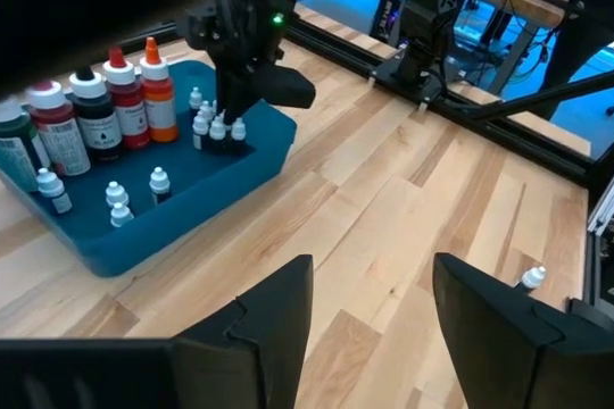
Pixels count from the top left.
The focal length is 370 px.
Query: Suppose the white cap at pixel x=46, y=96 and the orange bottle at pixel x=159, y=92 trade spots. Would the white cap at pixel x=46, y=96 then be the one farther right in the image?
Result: yes
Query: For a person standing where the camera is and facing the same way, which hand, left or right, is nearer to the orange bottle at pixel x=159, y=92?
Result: left
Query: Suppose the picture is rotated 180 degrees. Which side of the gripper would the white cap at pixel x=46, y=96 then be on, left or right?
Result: right
